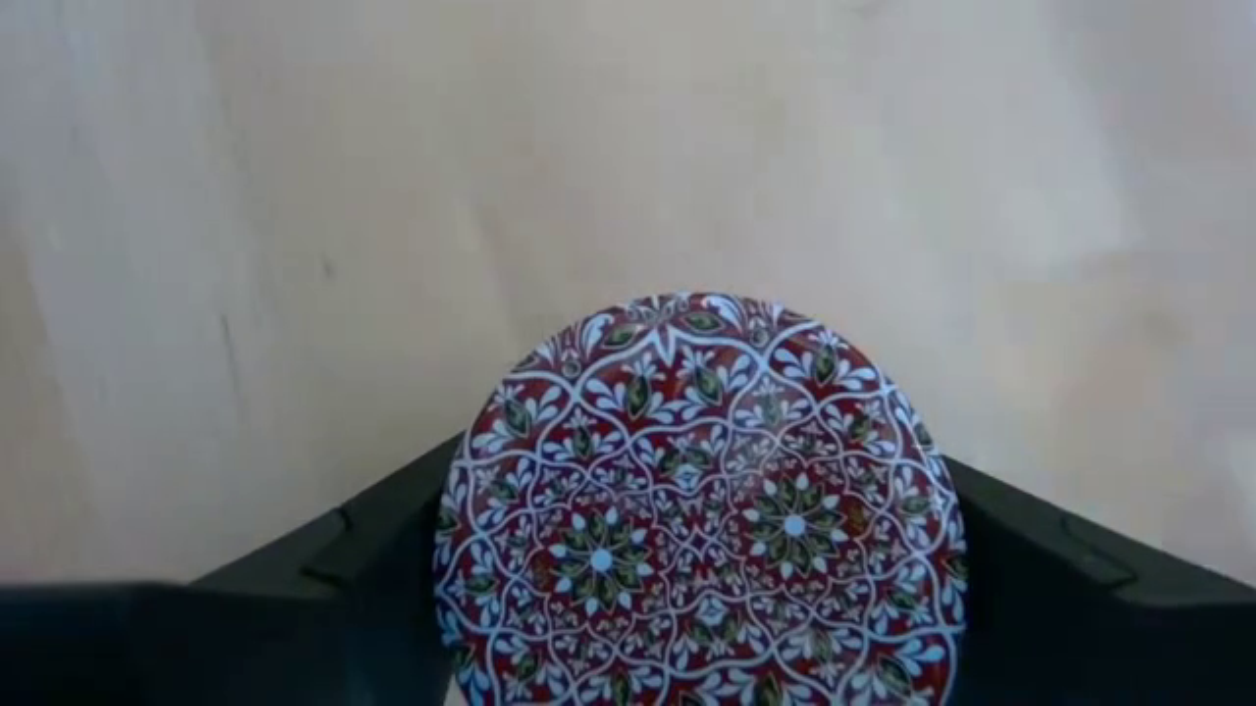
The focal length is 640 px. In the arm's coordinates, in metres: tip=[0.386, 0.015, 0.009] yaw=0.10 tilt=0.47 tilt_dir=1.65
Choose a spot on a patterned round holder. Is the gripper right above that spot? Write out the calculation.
Patterned round holder: at (701, 499)
Going straight down, the gripper lands at: (687, 458)
Gap right in the image ≈ -0.002 m
Gap up in the image ≈ -0.003 m
Image right, in the arm's axes = (cos(yaw), sin(yaw)) = (cos(0.10), sin(0.10)) = (0.995, 0.100)
Image up, in the arm's axes = (-sin(yaw), cos(yaw)) = (-0.100, 0.995)
Move = gap right * image right + gap up * image up = -0.002 * (0.995, 0.100) + (-0.003) * (-0.100, 0.995) = (-0.002, -0.003) m
Goal = tip + move = (0.386, 0.015) + (-0.002, -0.003) = (0.384, 0.012) m
Distance to move = sqrt((-0.002)^2 + (-0.003)^2) = 0.004 m
Lined up (within 0.02 m)? 0.004 < 0.02, so yes
